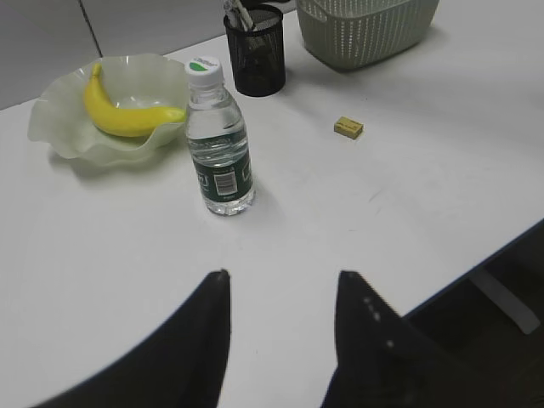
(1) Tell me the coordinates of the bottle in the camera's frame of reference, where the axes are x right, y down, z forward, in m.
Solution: (-0.050, -0.046, 0.370)
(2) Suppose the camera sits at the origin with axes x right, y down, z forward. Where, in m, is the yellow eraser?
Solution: (0.093, -0.076, 0.526)
